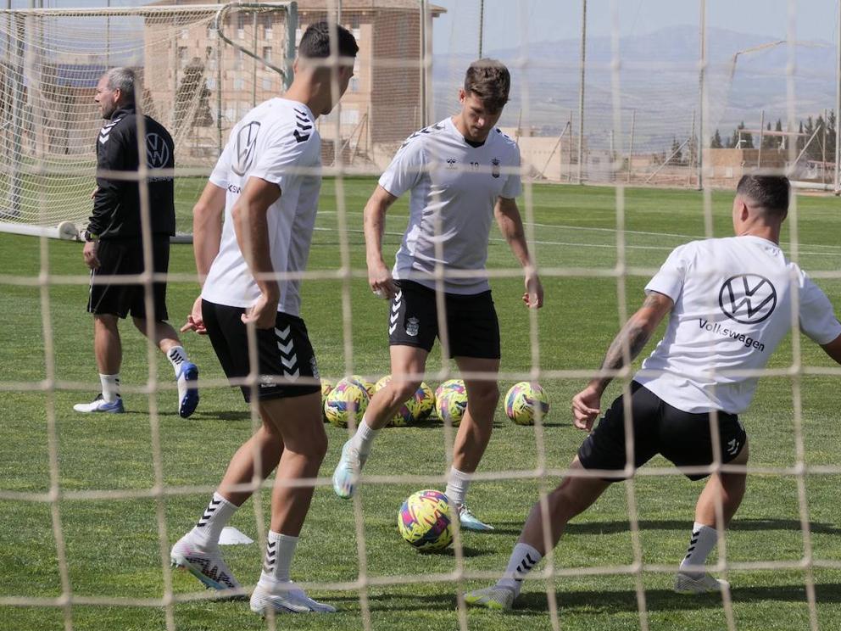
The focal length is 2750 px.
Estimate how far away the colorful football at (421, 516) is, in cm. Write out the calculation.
Endpoints: (425, 489), (425, 551)
Physical size: about 27.1 cm
Size in the image = 551 - 489 = 62 px
Distance from the camera = focal length * physical size / size in the image = 2750 * 27.1 / 62 = 1202.0 cm
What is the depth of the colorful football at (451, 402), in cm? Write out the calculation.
Endpoints: (454, 379), (454, 426)
Physical size: about 29.7 cm
Size in the image = 426 - 379 = 47 px
Distance from the camera = focal length * physical size / size in the image = 2750 * 29.7 / 47 = 1737.8 cm
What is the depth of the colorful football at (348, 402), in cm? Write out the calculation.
Endpoints: (346, 377), (346, 427)
Physical size: about 31.6 cm
Size in the image = 427 - 377 = 50 px
Distance from the camera = focal length * physical size / size in the image = 2750 * 31.6 / 50 = 1738.0 cm
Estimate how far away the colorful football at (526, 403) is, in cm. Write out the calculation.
Endpoints: (503, 404), (549, 404)
Physical size: about 28.9 cm
Size in the image = 549 - 503 = 46 px
Distance from the camera = focal length * physical size / size in the image = 2750 * 28.9 / 46 = 1727.7 cm
